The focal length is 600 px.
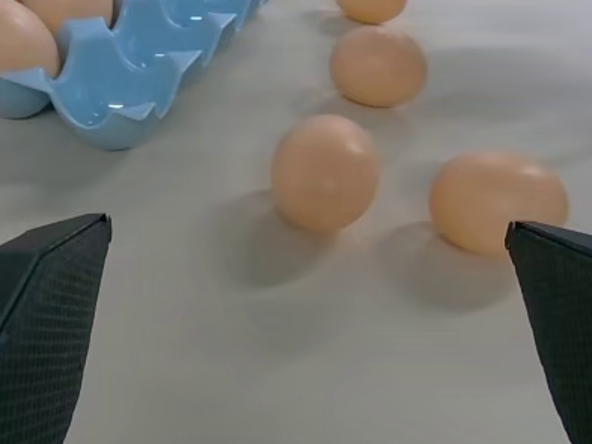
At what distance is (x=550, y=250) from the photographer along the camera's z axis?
0.092m

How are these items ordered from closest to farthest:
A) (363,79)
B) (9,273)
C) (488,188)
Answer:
(9,273) → (488,188) → (363,79)

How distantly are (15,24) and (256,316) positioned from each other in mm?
142

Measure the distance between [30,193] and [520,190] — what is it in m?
0.170

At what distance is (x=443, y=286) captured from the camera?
209mm

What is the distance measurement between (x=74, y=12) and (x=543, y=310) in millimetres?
225

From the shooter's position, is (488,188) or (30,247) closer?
(30,247)

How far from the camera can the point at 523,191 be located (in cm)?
19.8

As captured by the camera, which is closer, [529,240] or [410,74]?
[529,240]

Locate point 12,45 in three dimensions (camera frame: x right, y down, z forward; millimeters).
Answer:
(-105, -66, 211)

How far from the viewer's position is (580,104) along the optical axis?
341 millimetres

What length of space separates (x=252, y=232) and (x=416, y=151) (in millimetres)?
103

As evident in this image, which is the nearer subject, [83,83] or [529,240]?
[529,240]

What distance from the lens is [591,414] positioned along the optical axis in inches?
3.13

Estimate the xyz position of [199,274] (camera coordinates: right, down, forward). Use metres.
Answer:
(-0.031, 0.017, 0.191)

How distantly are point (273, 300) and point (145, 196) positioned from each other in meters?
0.067

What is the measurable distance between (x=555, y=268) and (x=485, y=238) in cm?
11.5

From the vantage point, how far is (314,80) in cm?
31.3

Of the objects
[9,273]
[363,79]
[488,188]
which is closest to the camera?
[9,273]

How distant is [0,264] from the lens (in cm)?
7.2

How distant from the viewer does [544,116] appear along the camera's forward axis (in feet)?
1.057

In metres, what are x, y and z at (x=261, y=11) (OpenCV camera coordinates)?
(-0.023, -0.136, 0.375)

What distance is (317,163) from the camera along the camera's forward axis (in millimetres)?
196
